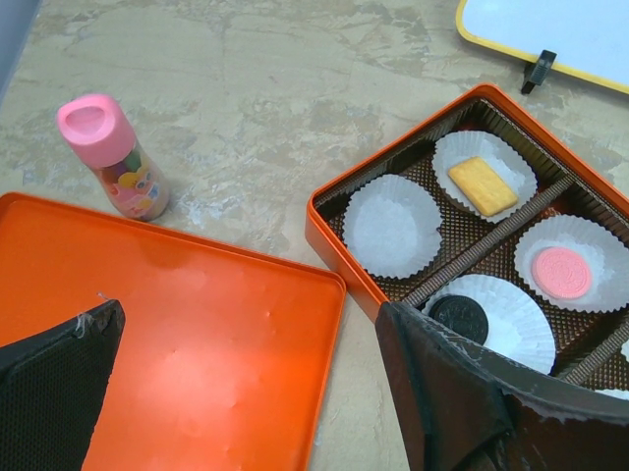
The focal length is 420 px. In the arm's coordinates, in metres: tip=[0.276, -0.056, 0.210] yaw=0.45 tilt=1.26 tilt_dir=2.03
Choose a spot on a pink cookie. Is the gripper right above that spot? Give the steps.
Pink cookie: pixel (560, 265)
Where the gripper would land: (278, 376)
Offset right in the picture: about 0.229 m
Offset up in the picture: about 0.084 m
Picture right, in the arm's axes = (cos(yaw), sin(yaw)) = (cos(0.45), sin(0.45)) = (0.900, 0.435)
Picture up, in the arm's axes = (-sin(yaw), cos(yaw)) = (-0.435, 0.900)
Move = offset right * picture right + offset up * picture up = 0.229 * (0.900, 0.435) + 0.084 * (-0.435, 0.900) = (0.170, 0.175) m
New position = tip + move = (0.276, -0.056) + (0.170, 0.175) = (0.446, 0.119) m
Length of the move = sqrt(0.170^2 + 0.175^2) = 0.244 m
Lined up (within 0.02 m)? 0.244 >= 0.02, so no
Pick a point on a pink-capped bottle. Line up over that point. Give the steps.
Pink-capped bottle: pixel (93, 127)
Where the gripper would land: (278, 376)
Offset right in the picture: about -0.117 m
Offset up in the picture: about 0.140 m
Picture right, in the arm's axes = (cos(yaw), sin(yaw)) = (cos(0.45), sin(0.45)) = (0.900, 0.435)
Picture up, in the arm's axes = (-sin(yaw), cos(yaw)) = (-0.435, 0.900)
Move = offset right * picture right + offset up * picture up = -0.117 * (0.900, 0.435) + 0.140 * (-0.435, 0.900) = (-0.166, 0.075) m
New position = tip + move = (0.276, -0.056) + (-0.166, 0.075) = (0.110, 0.019) m
Length of the move = sqrt((-0.166)^2 + 0.075^2) = 0.182 m
Lined up to begin with (within 0.02 m)? 0.182 >= 0.02, so no
